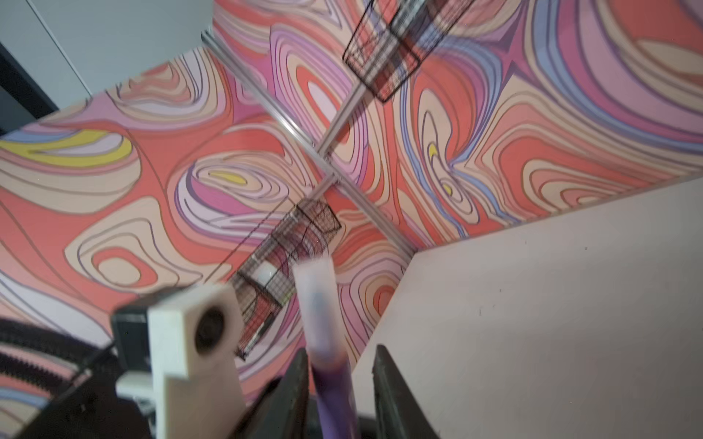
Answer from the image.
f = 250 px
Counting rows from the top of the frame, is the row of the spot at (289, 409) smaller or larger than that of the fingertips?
larger
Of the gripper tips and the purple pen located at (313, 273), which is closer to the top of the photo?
the purple pen located at (313, 273)
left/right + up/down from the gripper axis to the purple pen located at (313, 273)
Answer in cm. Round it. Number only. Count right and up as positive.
(-1, 3)
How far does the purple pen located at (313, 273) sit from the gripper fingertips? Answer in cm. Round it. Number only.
3
